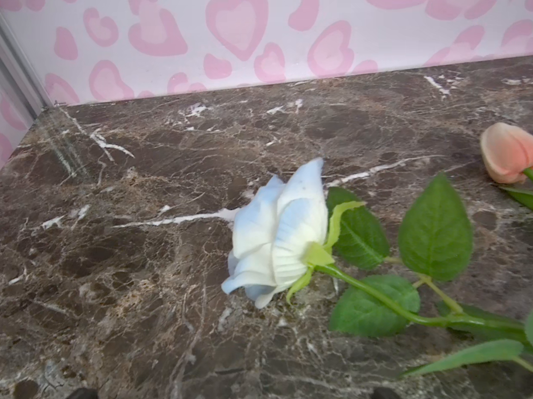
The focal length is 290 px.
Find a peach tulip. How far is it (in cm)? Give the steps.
Location: (513, 151)
Endpoints: (494, 123), (524, 169)
Span in the image = sqrt((524 - 494)**2 + (169 - 123)**2) = 55 px
True span ~ 4.0 cm
Depth = focal length * true span / span in the image = 290 * 4.0 / 55 = 21.1 cm
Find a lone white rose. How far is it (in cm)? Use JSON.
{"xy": [279, 233], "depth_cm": 15.8}
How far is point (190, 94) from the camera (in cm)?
36.0
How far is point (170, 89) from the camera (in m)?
0.381
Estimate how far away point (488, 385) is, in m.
0.150
